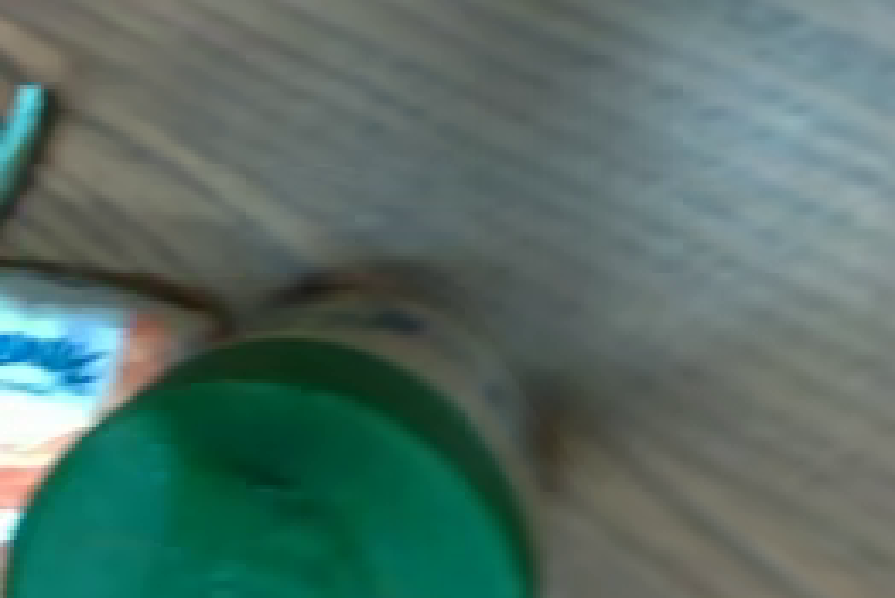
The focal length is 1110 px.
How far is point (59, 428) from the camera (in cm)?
18.5
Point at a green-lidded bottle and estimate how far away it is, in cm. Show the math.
Location: (271, 589)
Edges: (8, 567), (534, 567)
Size in the image = 534 - 8 = 526 px
Real size ≈ 6.2 cm
Distance = focal length × real size / size in the image = 1110 × 6.2 / 526 = 13.1 cm
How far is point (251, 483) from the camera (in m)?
0.127
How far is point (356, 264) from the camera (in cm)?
21.1
